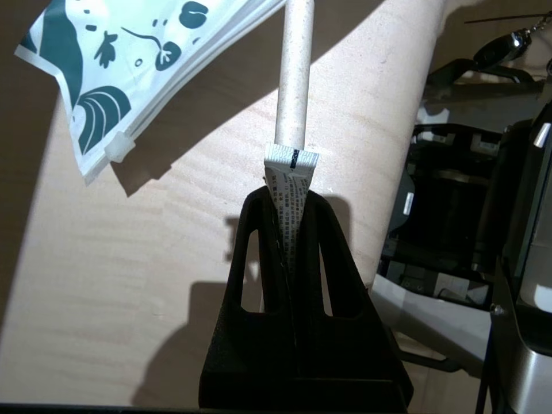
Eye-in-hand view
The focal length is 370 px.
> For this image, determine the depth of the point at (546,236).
The point at (546,236) has a depth from the camera of 310 mm.
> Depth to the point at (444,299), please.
From the viewpoint of this photo, the point at (444,299) is 738 mm away.
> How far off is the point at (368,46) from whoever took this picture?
The point at (368,46) lies at roughly 215 mm from the camera.
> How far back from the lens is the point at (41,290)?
Along the camera's viewing axis, the point at (41,290) is 212 mm out.
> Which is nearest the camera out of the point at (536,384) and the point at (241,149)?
Between the point at (536,384) and the point at (241,149), the one more in the foreground is the point at (241,149).
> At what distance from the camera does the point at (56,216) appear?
The point at (56,216) has a depth from the camera of 213 mm.
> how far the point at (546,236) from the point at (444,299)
distance from the point at (546,236) to the point at (444,299) is roughly 468 mm
